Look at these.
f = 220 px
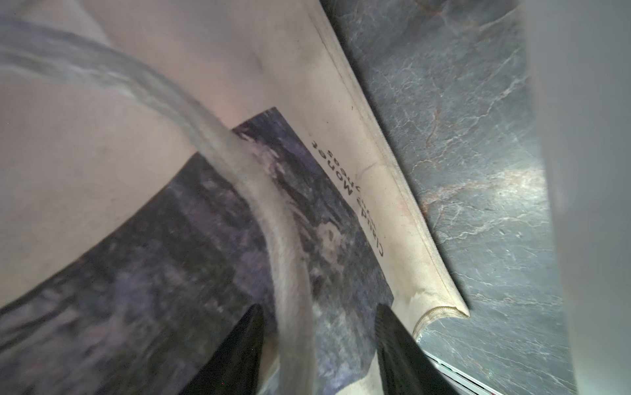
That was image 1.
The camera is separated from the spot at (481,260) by 18.9 cm.
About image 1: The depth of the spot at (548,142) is 11.9 cm.
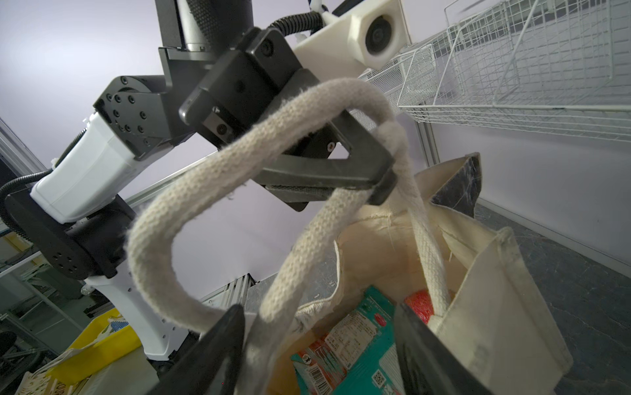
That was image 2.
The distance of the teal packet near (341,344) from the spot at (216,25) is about 36.0 cm.
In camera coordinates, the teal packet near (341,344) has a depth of 30.9 cm.
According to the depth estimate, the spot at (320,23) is 16.7 cm from the camera.
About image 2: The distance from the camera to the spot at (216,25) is 15.3 cm.
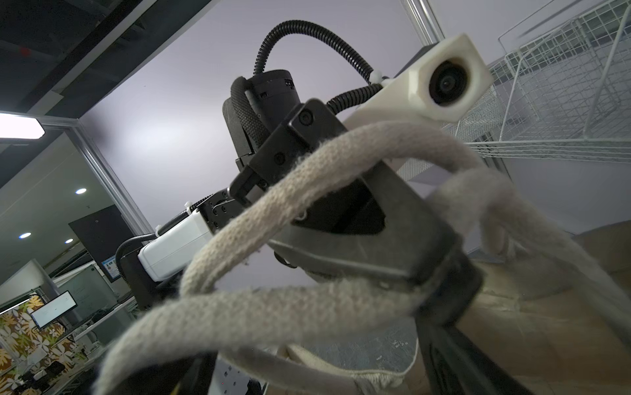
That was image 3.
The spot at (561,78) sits 35.4 cm from the camera.
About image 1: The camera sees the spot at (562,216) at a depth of 13.2 cm.
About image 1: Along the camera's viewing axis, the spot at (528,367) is 22.1 cm out.
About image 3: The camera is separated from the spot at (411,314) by 5.3 cm.
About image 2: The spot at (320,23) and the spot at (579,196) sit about 50.5 cm from each other.
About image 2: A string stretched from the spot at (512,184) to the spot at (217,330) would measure 63.2 cm.
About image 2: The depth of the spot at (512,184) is 49.6 cm.
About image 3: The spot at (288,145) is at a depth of 11.9 cm.
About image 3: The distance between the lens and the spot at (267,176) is 11.9 cm.
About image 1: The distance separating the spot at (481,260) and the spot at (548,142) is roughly 10.8 cm.
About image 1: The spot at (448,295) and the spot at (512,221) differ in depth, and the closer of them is the spot at (512,221).
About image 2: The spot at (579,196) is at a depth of 37.5 cm.
